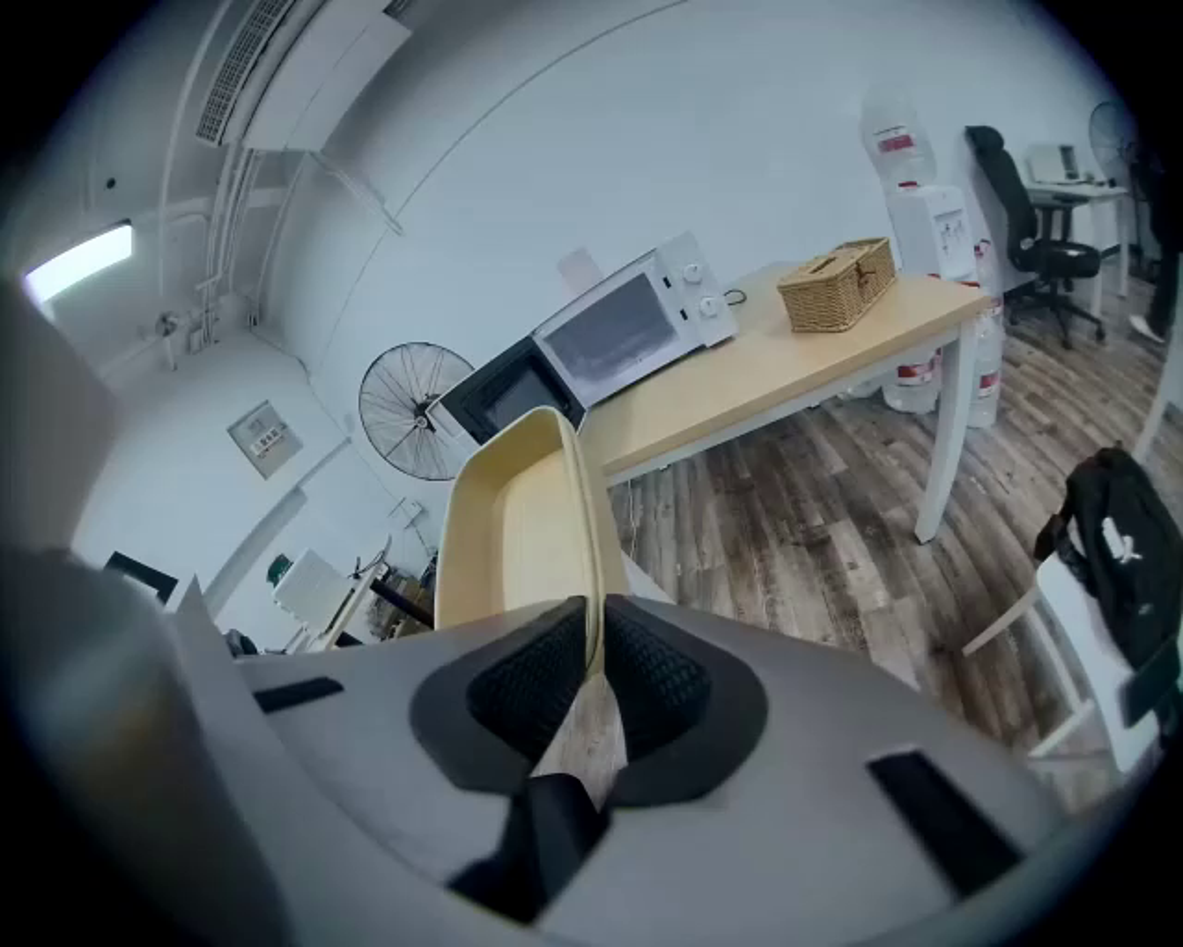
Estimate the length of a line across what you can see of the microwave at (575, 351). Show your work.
True span ≈ 25.2 cm
Opposite edges: (554, 316), (604, 399)
Span in pixels = sqrt((604 - 554)^2 + (399 - 316)^2) = 97 px
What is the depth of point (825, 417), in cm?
126.5
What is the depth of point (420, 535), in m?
2.712
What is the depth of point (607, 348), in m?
0.692
